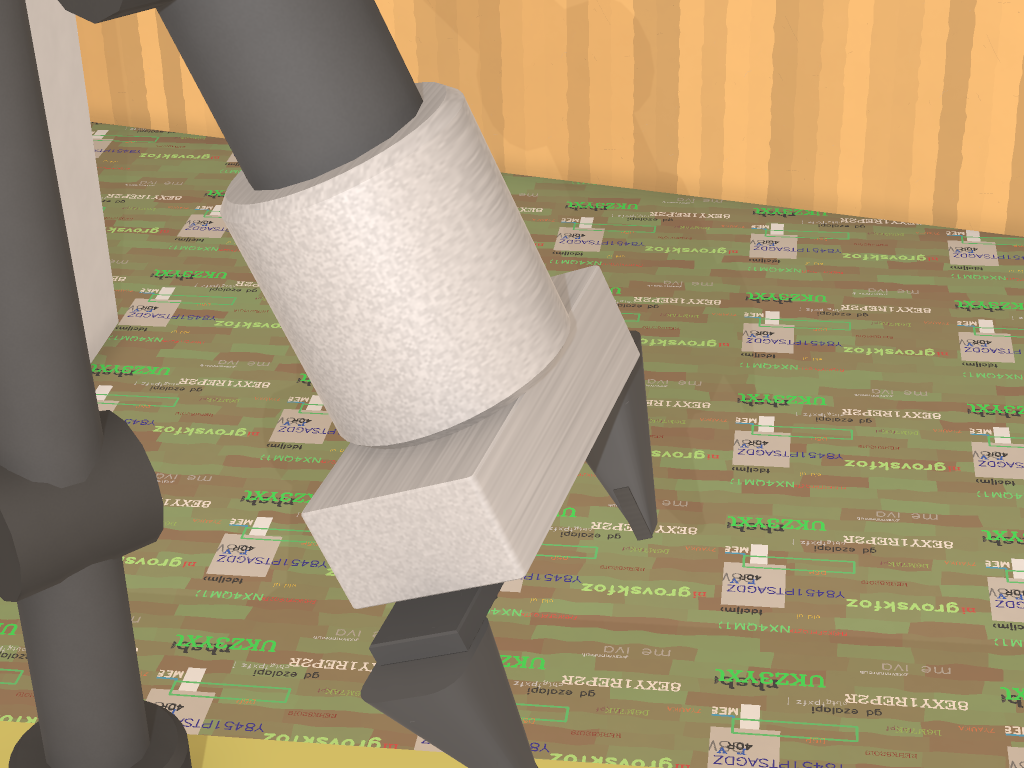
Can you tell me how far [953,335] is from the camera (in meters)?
2.740

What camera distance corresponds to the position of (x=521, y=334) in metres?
0.450

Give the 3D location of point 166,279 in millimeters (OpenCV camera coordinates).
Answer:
(-517, -156, 2960)

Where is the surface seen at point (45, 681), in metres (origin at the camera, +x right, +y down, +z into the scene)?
(-0.189, 0.120, 0.800)

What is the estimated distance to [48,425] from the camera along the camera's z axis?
0.742 meters

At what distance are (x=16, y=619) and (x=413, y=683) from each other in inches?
73.80

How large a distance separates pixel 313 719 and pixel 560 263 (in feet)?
3.598

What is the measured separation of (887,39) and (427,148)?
2611 millimetres

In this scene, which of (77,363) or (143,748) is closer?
(77,363)

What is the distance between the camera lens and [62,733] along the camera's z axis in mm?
812

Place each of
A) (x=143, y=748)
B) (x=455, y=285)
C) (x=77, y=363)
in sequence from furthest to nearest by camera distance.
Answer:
(x=143, y=748)
(x=77, y=363)
(x=455, y=285)

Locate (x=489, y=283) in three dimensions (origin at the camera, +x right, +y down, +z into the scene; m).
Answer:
(-0.005, -0.023, 0.443)

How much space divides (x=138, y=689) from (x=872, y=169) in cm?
237.4

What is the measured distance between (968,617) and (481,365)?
1.820 metres

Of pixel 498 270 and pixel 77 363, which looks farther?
pixel 77 363

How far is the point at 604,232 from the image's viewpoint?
306.1cm

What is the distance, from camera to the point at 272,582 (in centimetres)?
226.8

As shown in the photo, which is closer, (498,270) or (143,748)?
(498,270)

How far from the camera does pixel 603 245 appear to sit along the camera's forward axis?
9.911 feet

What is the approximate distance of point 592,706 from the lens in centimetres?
205.7

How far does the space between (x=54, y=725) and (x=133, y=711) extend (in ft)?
0.106

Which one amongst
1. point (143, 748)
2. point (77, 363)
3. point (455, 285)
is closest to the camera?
point (455, 285)

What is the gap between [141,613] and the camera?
222.2 centimetres
